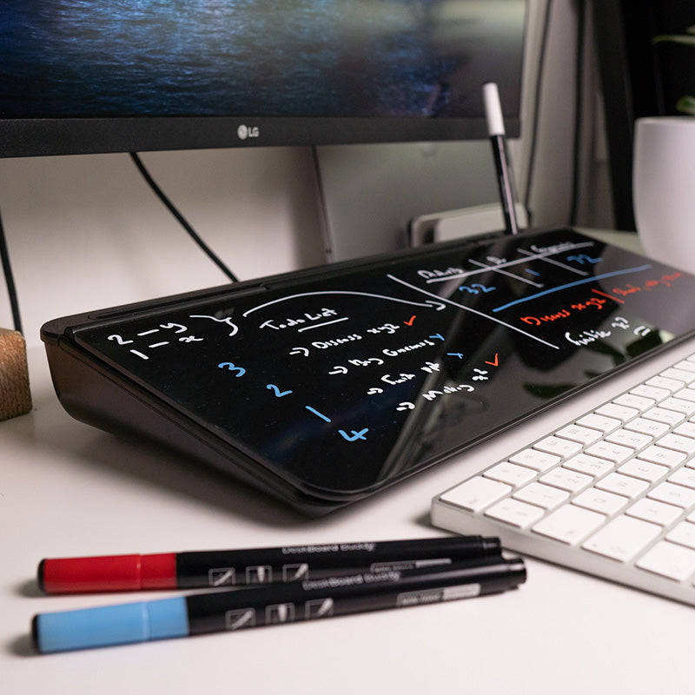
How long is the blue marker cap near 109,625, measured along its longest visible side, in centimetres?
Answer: 4.2
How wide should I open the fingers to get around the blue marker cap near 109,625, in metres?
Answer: 0.010
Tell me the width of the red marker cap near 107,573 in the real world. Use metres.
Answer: 0.010
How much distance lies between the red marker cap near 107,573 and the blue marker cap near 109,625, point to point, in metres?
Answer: 0.026
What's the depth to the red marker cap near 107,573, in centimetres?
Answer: 34.4
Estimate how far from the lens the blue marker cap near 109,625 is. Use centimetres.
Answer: 32.1
